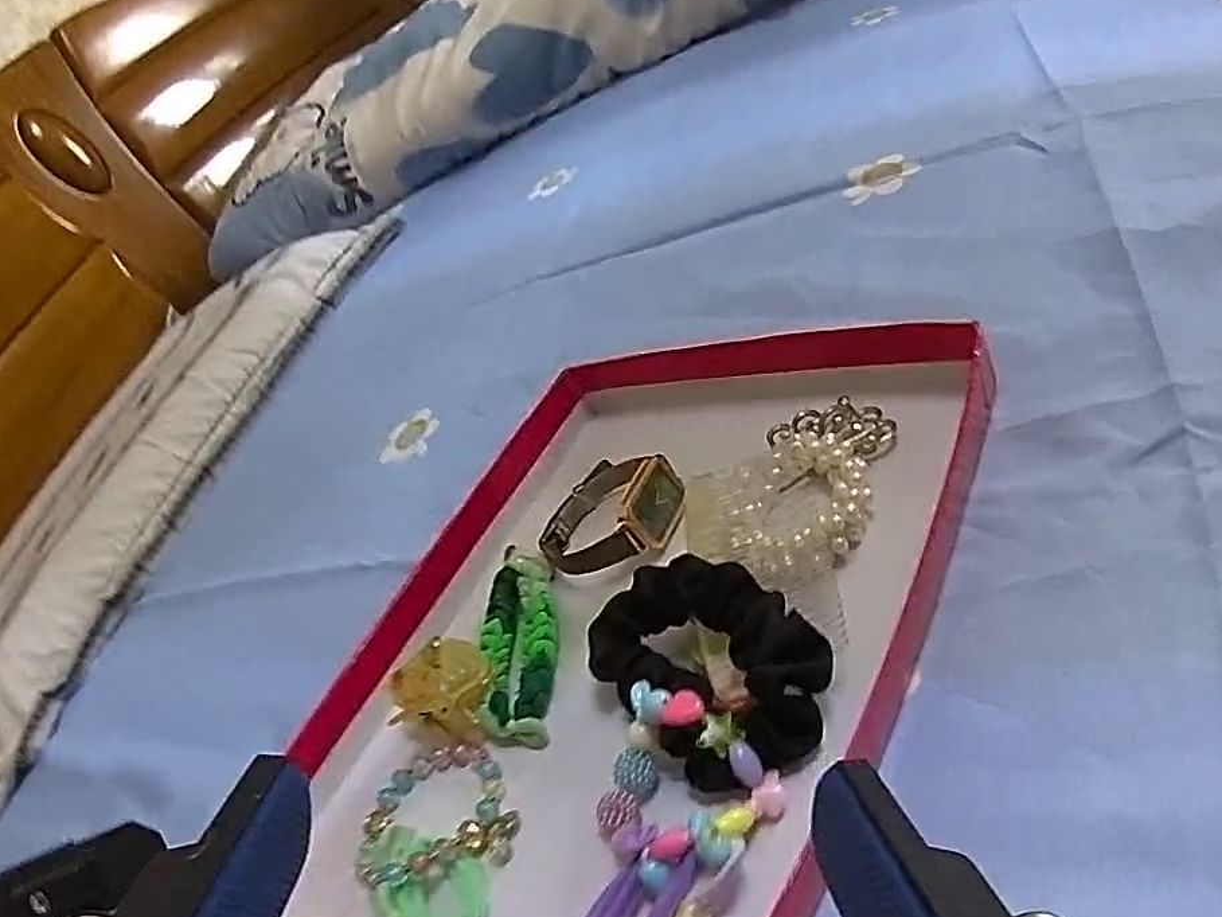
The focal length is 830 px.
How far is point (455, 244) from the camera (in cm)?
71.4
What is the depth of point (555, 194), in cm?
65.2
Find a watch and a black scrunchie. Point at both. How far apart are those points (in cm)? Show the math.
Watch: pixel (625, 507), depth: about 30.9 cm
Black scrunchie: pixel (719, 655), depth: about 25.4 cm
Offset in the image plane: about 5.5 cm
Depth offset = 30.9 - 25.4 = 5.5 cm
Total distance = sqrt(offset in the image plane^2 + depth offset^2) = sqrt(5.5^2 + 5.5^2) = 7.8 cm
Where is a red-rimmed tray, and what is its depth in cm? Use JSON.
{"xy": [928, 568], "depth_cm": 21.7}
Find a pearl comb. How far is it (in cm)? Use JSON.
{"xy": [820, 480], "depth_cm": 28.2}
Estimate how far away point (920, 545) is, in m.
0.248
